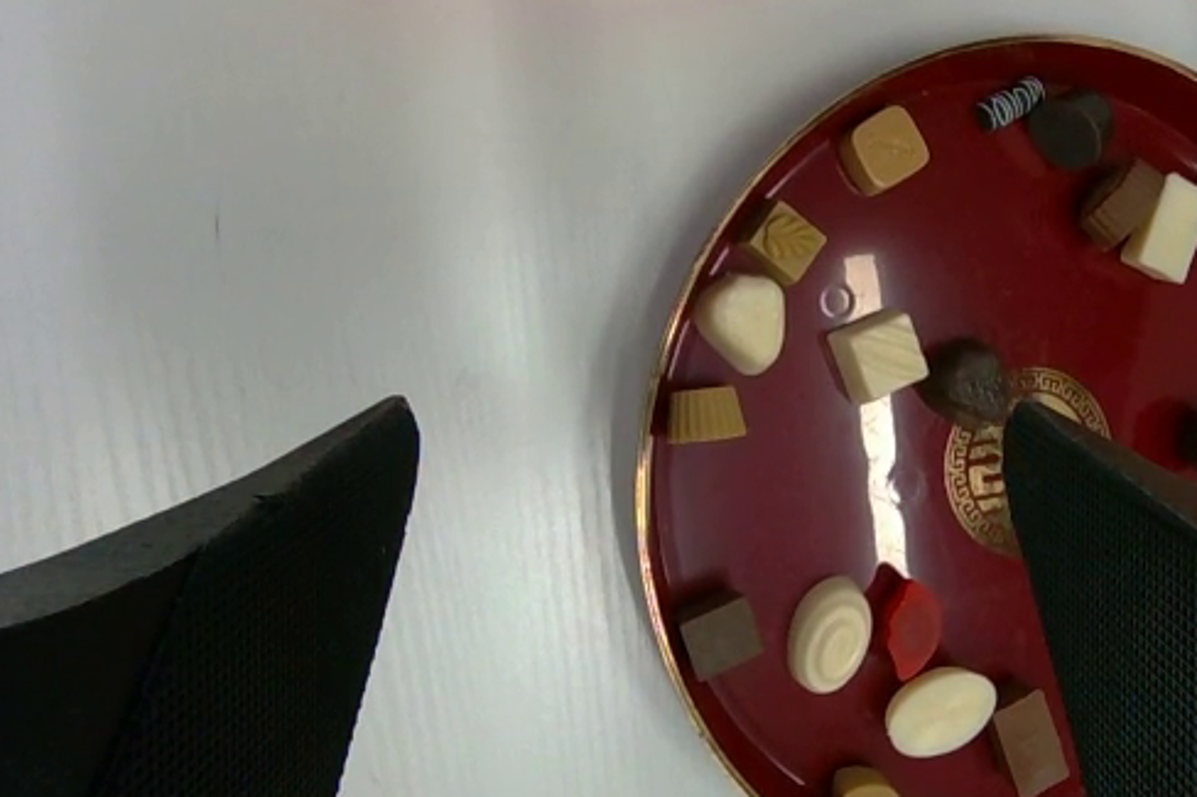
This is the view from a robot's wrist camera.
Suppose the dark red plate located at [835, 486] gets flicked horizontally so it crosses the whole picture before leaving. Does it go right or left? left
Would the gold emblem located at [977, 489] be in the half of this photo touching the neighbouring image if the neighbour went on the right? yes
